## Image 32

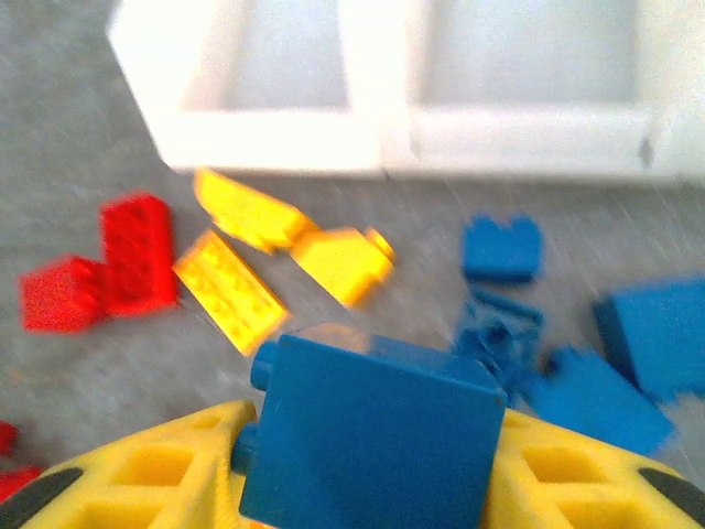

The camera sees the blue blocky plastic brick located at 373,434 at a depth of 6.9 centimetres.
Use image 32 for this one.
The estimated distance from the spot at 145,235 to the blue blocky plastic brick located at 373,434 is 21.5 centimetres.
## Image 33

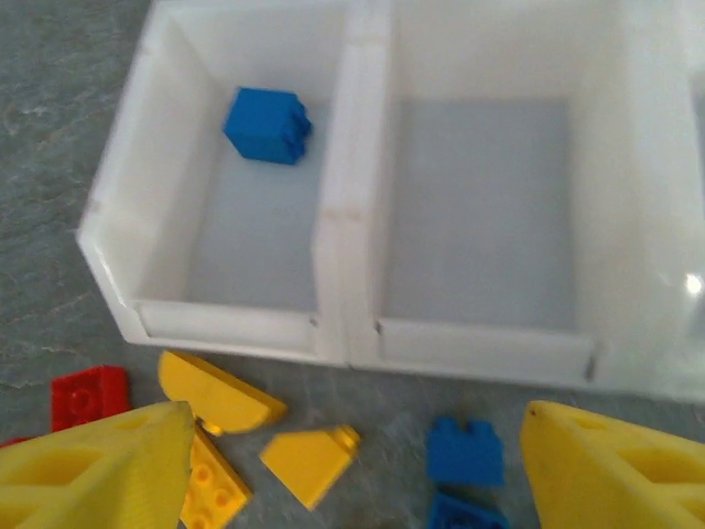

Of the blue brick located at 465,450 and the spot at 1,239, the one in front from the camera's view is the blue brick located at 465,450.
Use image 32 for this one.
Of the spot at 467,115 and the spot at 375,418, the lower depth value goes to the spot at 375,418.
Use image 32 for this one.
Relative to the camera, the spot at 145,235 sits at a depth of 24.1 centimetres.
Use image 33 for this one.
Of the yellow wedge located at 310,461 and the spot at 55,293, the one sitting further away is the spot at 55,293.
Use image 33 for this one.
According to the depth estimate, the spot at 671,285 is 14.9 centimetres from the camera.
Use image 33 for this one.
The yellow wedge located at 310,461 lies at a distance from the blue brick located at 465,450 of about 6.9 centimetres.
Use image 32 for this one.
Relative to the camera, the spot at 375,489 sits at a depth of 6.8 centimetres.
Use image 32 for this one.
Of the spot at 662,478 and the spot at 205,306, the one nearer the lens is the spot at 662,478.
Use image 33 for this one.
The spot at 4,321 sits 27.7 centimetres from the camera.
